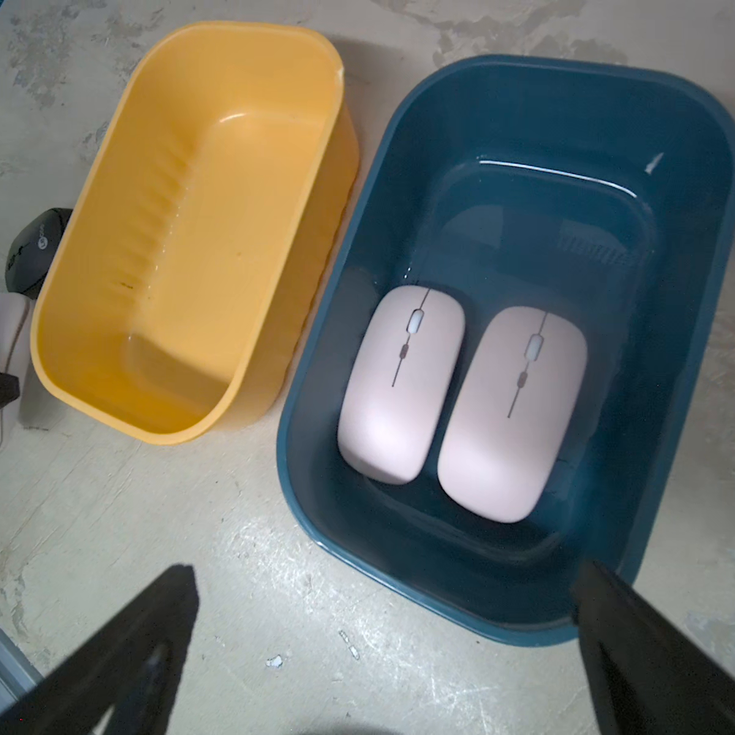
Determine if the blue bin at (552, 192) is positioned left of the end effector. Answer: nope
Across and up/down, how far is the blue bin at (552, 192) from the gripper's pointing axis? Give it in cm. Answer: 10.2 right, 6.3 up
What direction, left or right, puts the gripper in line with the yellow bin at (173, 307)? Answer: left
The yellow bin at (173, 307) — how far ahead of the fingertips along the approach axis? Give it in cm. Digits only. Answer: 23.8
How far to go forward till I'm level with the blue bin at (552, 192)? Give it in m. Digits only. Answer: 0.211
